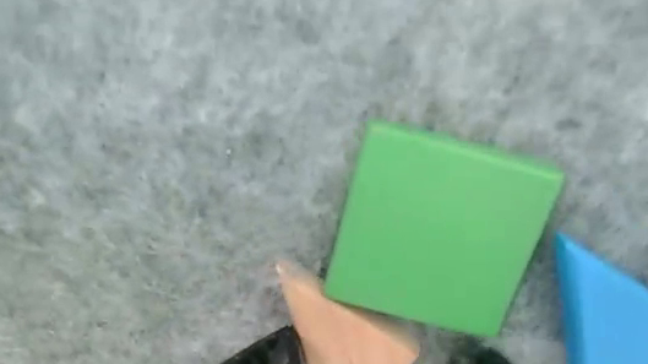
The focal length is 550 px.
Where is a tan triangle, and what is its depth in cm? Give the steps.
Position in the image: (353, 354)
Endpoints: (305, 357), (400, 327)
Span in the image = √((400 - 305)² + (357 - 327)²) = 100 px
Actual span ≈ 2.1 cm
Depth = focal length · actual span / span in the image = 550 · 2.1 / 100 = 11.6 cm
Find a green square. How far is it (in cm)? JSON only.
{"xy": [441, 228], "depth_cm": 10.5}
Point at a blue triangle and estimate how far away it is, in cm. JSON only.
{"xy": [619, 326], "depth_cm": 10.8}
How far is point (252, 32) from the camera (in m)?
0.100
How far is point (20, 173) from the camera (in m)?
0.115
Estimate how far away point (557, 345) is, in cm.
11.9
